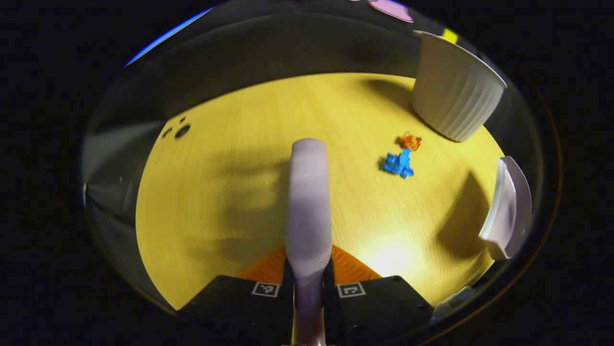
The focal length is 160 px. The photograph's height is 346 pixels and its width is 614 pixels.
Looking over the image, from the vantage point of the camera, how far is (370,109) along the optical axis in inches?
11.51

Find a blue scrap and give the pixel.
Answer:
[398,164]

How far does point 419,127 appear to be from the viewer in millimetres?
261

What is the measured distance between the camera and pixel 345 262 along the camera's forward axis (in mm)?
102

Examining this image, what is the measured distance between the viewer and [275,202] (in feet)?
0.668

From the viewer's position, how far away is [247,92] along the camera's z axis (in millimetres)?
350

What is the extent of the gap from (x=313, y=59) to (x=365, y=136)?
0.276 m

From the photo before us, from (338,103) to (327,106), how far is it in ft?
0.105

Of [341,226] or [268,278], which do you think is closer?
[268,278]

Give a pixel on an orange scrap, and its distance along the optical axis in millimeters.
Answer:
(411, 141), 225 millimeters

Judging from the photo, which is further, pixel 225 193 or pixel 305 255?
pixel 225 193

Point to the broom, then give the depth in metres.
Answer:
(308, 202), 0.118 metres

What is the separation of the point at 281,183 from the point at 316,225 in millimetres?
121

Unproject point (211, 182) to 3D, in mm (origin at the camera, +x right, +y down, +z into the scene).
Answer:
(-161, 13, 224)

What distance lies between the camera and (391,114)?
28.2 centimetres

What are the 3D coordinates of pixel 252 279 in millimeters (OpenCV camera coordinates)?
(-37, 80, 77)

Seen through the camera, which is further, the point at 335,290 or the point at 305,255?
the point at 305,255

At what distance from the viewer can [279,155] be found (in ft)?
0.789

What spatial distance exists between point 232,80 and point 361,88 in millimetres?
344

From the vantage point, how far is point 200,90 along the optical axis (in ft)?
0.881
